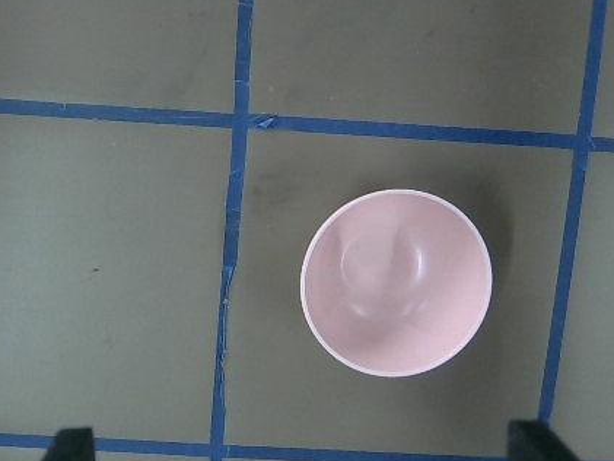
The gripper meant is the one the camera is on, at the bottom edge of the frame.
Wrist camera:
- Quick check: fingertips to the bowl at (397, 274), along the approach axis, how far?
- around 312 mm
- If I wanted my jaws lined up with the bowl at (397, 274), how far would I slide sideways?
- right by 90 mm
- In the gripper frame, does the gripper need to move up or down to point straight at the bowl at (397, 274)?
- down
